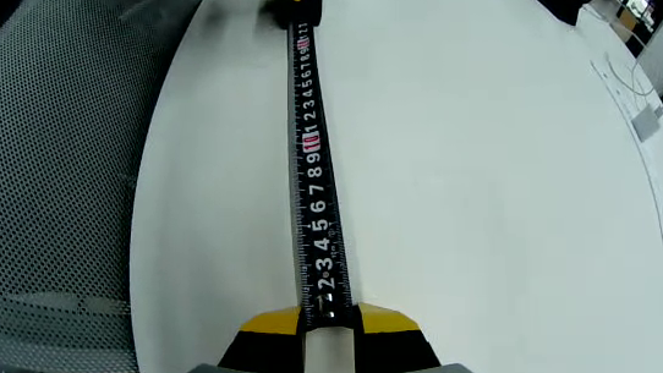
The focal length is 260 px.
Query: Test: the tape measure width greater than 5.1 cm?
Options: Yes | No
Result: No
